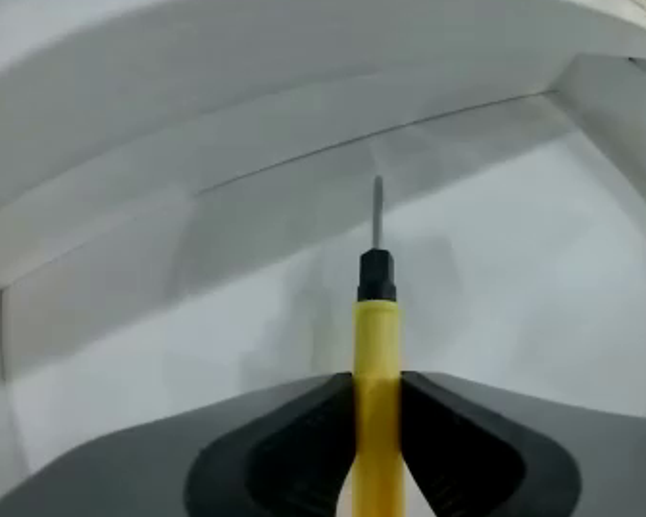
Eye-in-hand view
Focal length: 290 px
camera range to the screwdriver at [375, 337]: 108 mm
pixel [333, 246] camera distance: 146 mm
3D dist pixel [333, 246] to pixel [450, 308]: 67 mm
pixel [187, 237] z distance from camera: 147 mm
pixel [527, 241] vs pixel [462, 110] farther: pixel [462, 110]
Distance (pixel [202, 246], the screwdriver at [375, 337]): 96 mm
